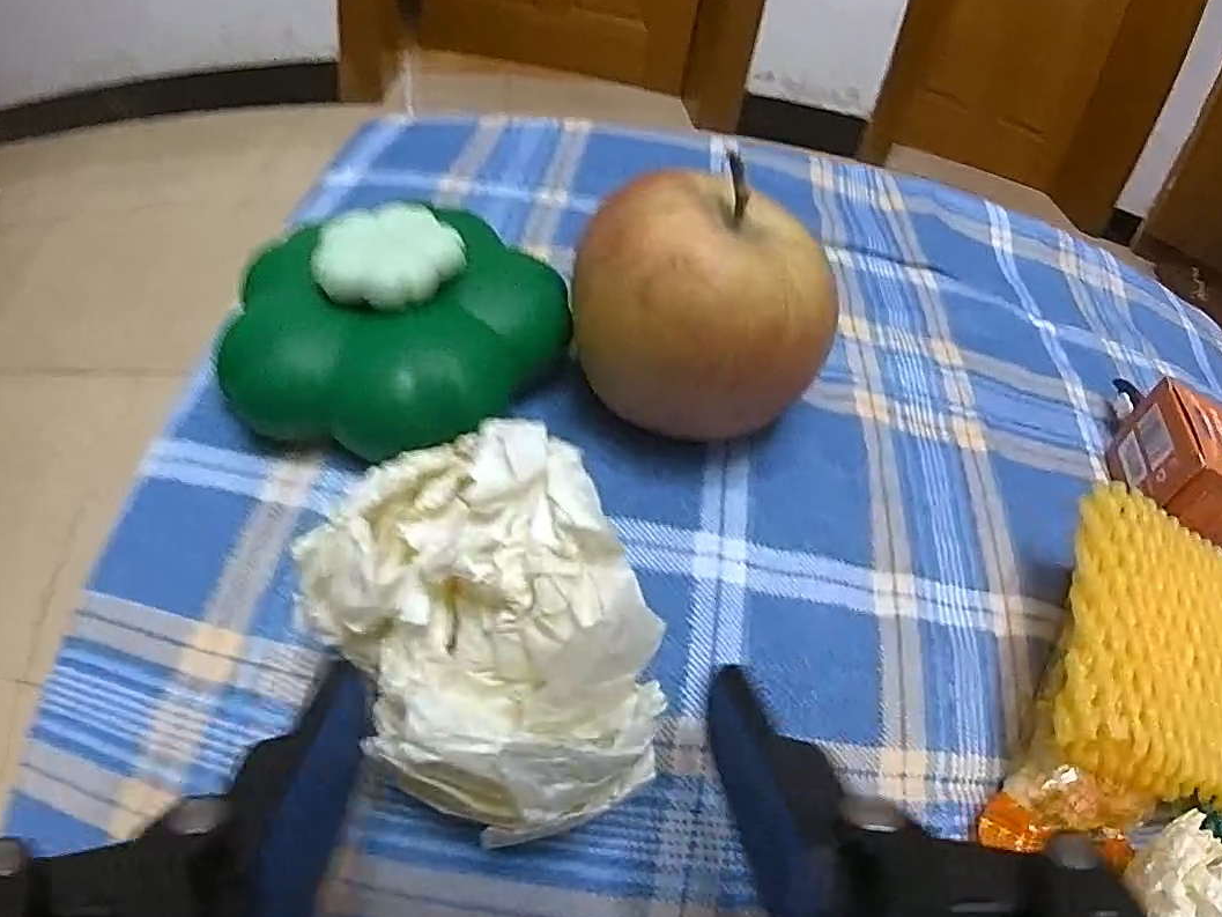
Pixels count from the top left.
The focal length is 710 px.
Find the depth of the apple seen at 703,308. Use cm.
14.4cm

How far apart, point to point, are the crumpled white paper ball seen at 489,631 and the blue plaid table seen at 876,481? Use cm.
13.1cm

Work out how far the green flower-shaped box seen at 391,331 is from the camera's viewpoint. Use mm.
162mm

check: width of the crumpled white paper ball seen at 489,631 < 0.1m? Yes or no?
yes

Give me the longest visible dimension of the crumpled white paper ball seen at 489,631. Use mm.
65mm

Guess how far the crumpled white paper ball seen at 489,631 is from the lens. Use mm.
102mm

